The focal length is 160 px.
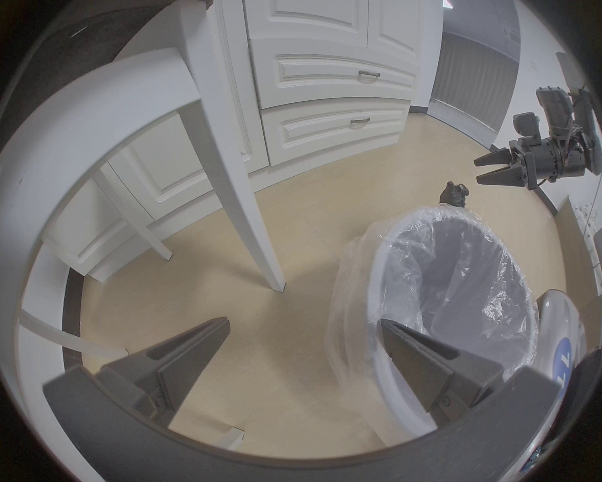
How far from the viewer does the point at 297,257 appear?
406 mm

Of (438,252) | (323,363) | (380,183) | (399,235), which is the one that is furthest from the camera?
(380,183)

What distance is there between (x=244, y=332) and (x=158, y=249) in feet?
1.12

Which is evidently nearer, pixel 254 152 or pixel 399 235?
pixel 399 235

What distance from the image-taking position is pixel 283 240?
0.44m

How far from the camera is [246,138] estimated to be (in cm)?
39.3

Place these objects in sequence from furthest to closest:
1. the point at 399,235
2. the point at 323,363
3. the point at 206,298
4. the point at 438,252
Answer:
the point at 206,298 → the point at 323,363 → the point at 438,252 → the point at 399,235

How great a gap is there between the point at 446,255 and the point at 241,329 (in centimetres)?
38.5

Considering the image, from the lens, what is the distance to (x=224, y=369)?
259 millimetres

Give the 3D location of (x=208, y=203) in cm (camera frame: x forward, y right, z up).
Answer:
(47.5, -29.6, 12.4)

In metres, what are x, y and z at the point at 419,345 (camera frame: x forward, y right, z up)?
(0.054, 0.052, -0.046)

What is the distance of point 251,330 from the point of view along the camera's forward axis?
30.7cm

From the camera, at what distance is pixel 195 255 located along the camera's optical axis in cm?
42.0

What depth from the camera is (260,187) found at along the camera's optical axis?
0.55 metres

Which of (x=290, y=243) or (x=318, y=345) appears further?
(x=290, y=243)

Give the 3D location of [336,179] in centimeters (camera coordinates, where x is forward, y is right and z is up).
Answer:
(57.5, 13.4, 23.0)

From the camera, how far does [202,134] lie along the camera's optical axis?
88mm

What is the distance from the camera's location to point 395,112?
57.9 cm

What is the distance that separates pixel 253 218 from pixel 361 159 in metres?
0.68

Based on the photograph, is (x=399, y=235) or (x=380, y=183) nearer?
(x=399, y=235)

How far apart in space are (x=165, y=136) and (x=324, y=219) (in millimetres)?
470

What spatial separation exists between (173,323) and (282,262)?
321 mm

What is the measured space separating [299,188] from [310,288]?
0.35m
